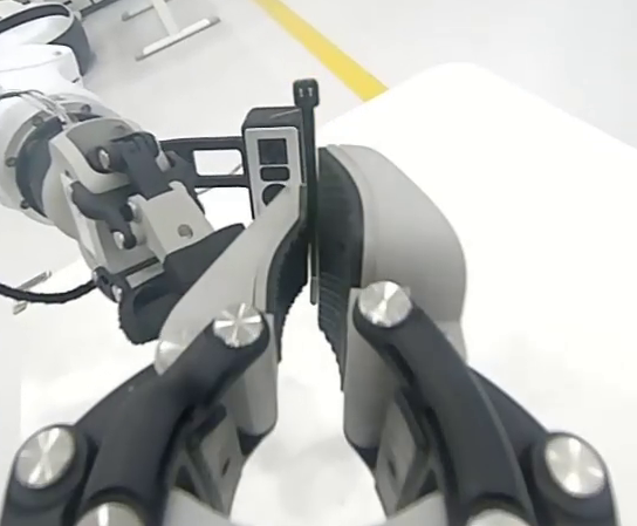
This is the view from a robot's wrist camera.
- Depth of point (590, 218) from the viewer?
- 44.1 centimetres
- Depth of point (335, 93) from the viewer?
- 189.9 centimetres
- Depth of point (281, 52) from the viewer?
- 219.6 centimetres
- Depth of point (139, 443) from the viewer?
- 7.2 centimetres
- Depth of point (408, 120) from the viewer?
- 58.9 centimetres
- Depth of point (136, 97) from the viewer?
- 231.9 centimetres
